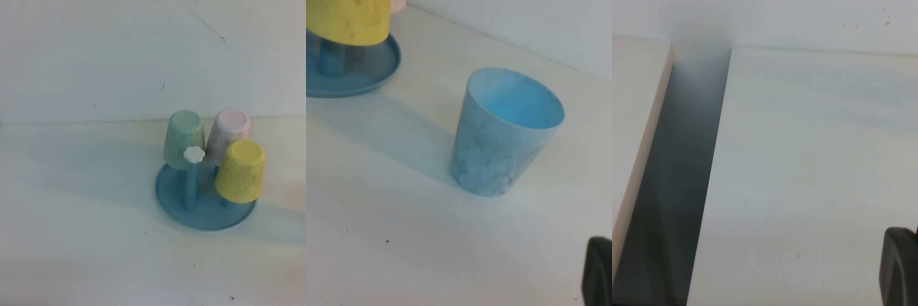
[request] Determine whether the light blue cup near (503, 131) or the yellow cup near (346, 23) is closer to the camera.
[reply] the light blue cup
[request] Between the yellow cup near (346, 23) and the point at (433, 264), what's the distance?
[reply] around 20.2 cm
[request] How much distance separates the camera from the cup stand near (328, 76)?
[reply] around 38.5 cm
